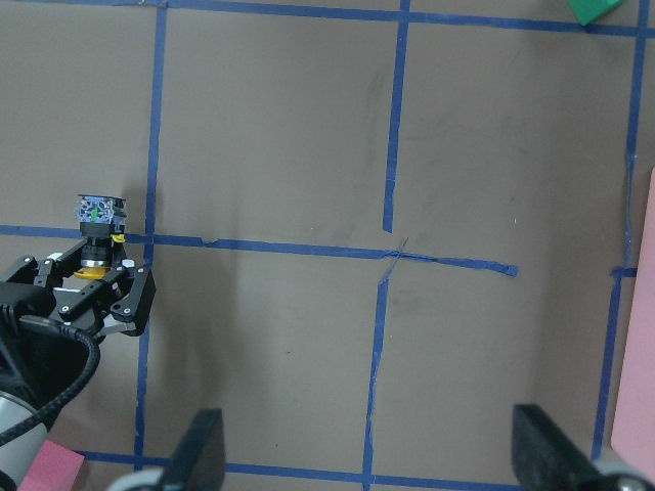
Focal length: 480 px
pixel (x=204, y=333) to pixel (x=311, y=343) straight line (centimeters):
11.2
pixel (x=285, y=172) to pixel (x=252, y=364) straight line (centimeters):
20.2
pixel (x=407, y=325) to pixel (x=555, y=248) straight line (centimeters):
16.9
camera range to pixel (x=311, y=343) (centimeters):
49.1
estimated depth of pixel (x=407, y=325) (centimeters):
48.8
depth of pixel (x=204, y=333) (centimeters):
49.4
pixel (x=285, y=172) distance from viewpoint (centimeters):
48.5
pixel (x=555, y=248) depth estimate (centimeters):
48.1
